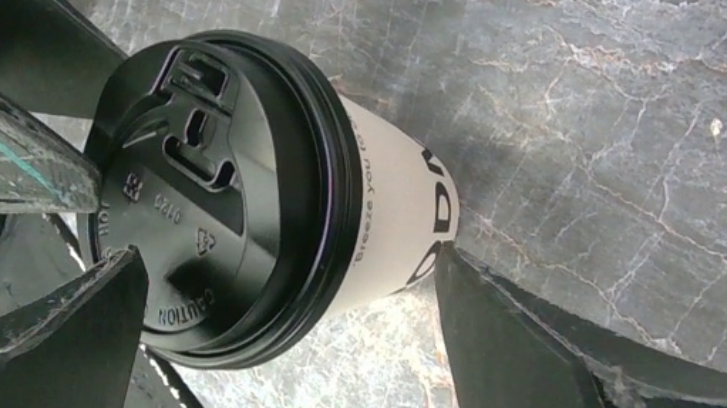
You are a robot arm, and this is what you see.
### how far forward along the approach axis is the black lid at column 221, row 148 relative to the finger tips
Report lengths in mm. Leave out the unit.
18

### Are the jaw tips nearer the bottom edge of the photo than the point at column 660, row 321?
no

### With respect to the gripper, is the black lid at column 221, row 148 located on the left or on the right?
left

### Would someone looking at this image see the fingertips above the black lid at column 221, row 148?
no

